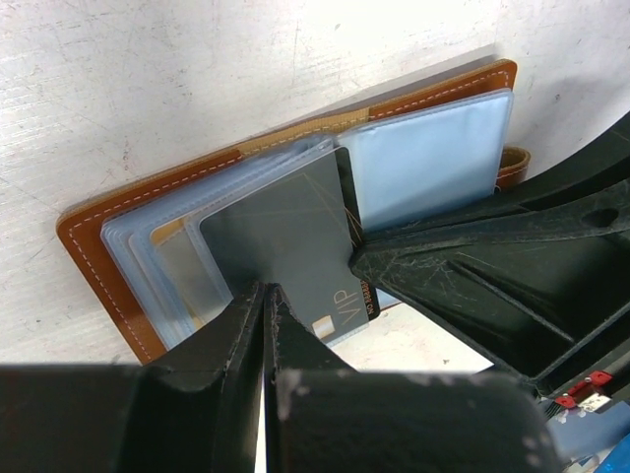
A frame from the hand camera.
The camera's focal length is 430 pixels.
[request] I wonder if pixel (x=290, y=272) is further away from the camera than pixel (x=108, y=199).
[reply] Yes.
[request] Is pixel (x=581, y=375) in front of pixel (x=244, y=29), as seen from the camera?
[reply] No.
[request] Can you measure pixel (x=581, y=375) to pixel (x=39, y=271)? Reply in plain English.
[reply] A string stretched from pixel (x=581, y=375) to pixel (x=39, y=271) would measure 18.3 centimeters.
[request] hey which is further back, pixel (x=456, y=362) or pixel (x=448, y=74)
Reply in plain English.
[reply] As for pixel (x=456, y=362) and pixel (x=448, y=74), the farther away is pixel (x=456, y=362).
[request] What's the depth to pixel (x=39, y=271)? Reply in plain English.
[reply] In this image, the depth of pixel (x=39, y=271) is roughly 12.2 centimeters.
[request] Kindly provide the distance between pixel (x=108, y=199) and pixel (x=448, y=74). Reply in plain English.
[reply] The Euclidean distance from pixel (x=108, y=199) to pixel (x=448, y=74) measures 12.1 centimeters.
